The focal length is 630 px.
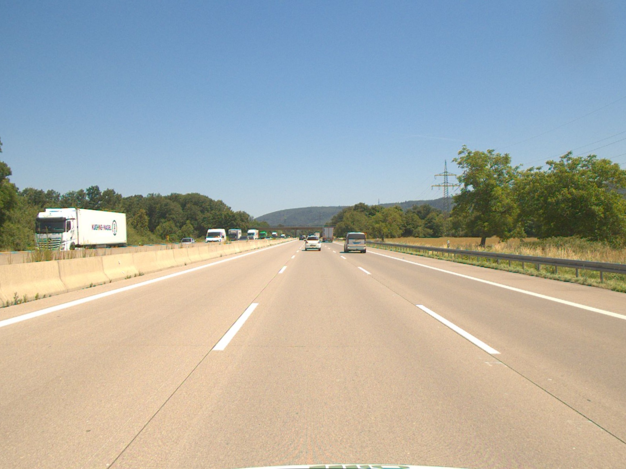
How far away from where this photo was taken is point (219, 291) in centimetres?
1720

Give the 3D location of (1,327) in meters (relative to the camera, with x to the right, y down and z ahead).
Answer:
(-5.13, 1.47, 10.54)

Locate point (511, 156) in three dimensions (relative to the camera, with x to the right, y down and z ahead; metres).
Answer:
(23.31, -8.76, 73.76)

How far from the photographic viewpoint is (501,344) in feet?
29.8

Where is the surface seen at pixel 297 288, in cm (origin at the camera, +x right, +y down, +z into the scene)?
(-44, 150, 1843)

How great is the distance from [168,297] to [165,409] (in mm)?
10139

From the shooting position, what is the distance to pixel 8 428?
511 centimetres

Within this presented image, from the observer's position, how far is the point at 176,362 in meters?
7.68

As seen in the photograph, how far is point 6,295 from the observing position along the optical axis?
1358 cm

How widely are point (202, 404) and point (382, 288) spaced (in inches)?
520

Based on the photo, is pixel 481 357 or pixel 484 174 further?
pixel 484 174

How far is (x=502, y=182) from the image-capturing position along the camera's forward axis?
7547 centimetres

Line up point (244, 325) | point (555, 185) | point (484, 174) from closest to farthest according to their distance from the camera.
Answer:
point (244, 325) → point (555, 185) → point (484, 174)

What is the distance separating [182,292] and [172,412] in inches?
455

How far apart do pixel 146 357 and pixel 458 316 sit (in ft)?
21.2

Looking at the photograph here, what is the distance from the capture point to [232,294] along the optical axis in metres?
16.8

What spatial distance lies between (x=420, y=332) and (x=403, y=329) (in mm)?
404

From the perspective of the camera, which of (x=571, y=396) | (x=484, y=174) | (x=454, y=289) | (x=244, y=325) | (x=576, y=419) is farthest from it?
(x=484, y=174)

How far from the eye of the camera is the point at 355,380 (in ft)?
22.4

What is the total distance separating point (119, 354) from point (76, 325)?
3.07 meters

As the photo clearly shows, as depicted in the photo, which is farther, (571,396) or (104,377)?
(104,377)

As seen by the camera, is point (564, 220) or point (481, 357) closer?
point (481, 357)

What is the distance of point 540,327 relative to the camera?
10662 millimetres
